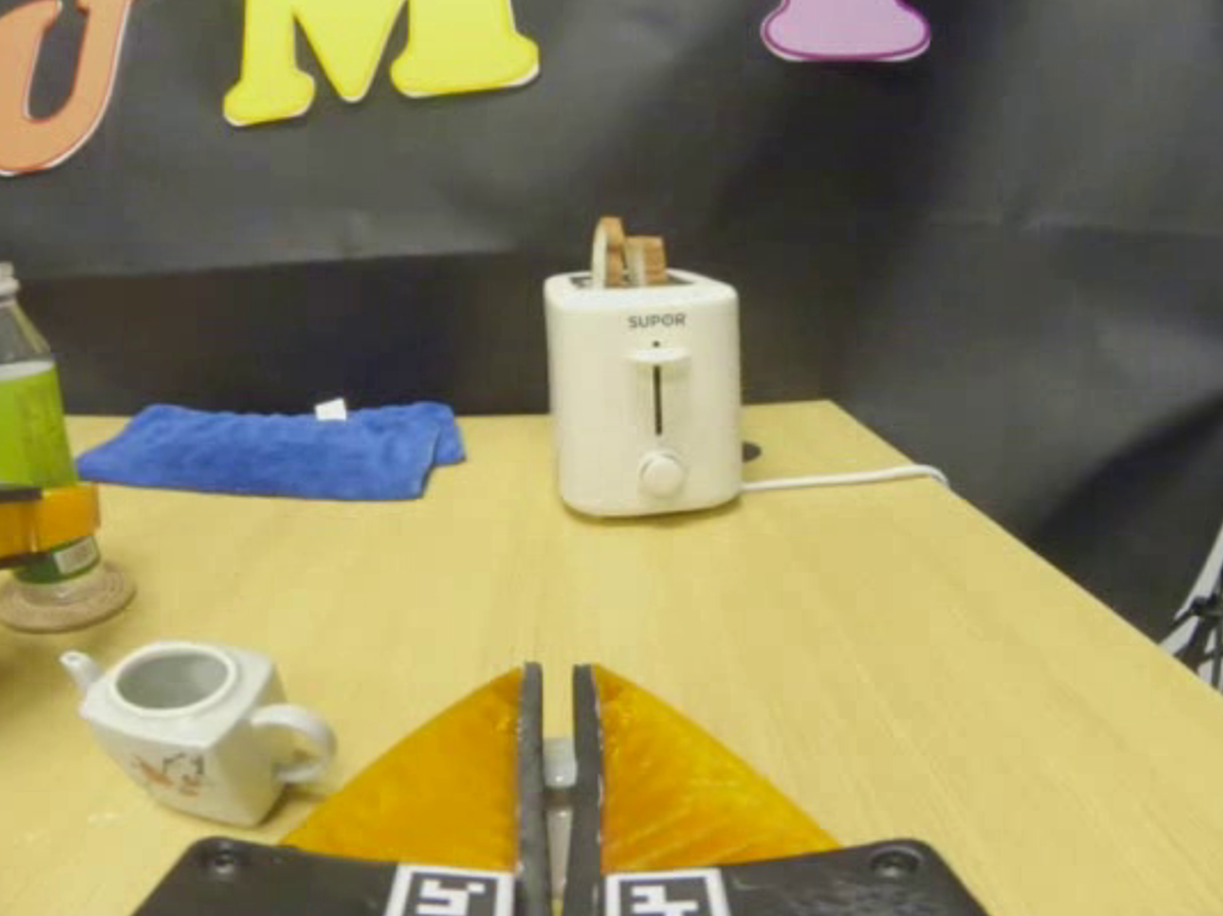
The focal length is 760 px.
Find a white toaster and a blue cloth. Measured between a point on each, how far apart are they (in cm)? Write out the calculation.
White toaster: at (640, 342), depth ≈ 47.4 cm
Blue cloth: at (303, 456), depth ≈ 62.9 cm
Difference across the image ≈ 28.8 cm
Depth difference = 62.9 − 47.4 = 15.5 cm
Total distance = √(difference across the image² + depth difference²) = √(28.8² + 15.5²) = 32.7 cm
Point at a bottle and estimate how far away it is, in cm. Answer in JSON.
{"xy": [69, 589], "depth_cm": 35.3}
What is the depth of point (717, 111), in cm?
64.8
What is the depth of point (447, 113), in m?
0.711
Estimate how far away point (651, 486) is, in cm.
49.0
